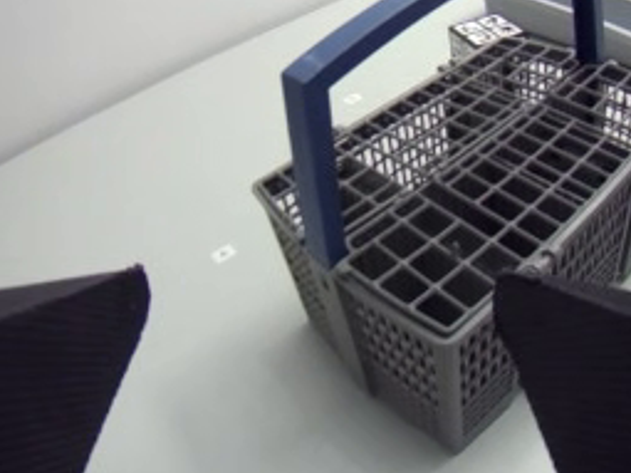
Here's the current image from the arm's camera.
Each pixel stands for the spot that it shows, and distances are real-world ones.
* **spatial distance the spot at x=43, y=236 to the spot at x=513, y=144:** 45 centimetres
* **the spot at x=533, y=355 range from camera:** 9 centimetres
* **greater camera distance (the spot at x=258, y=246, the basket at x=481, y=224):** The spot at x=258, y=246
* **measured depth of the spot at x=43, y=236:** 52 centimetres
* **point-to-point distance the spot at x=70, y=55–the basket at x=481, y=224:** 61 centimetres
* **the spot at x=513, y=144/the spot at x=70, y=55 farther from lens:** The spot at x=70, y=55
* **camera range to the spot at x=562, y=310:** 8 centimetres
